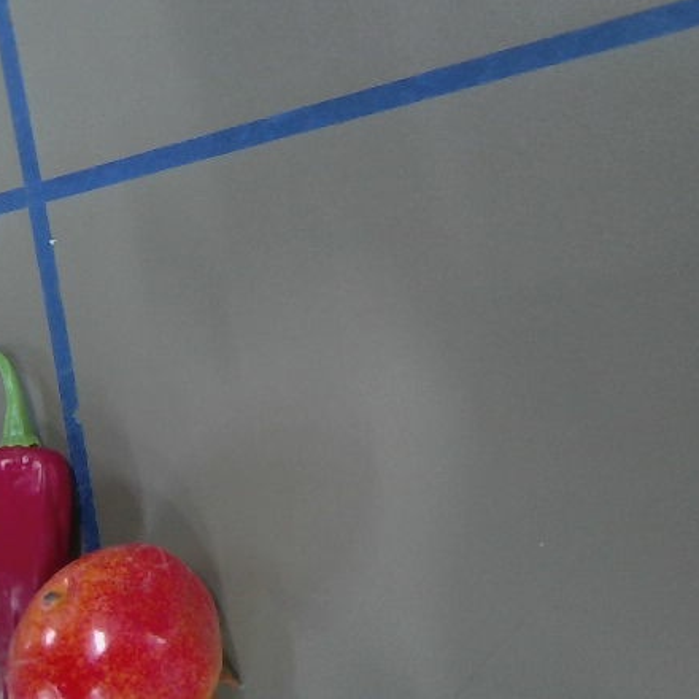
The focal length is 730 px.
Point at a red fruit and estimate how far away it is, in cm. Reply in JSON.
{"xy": [123, 626], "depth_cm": 26.1}
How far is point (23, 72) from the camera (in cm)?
33.9
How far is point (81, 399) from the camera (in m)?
0.337
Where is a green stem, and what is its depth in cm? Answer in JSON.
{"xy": [18, 429], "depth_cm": 32.8}
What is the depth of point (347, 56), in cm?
28.8
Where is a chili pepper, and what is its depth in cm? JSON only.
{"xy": [21, 480], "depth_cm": 31.3}
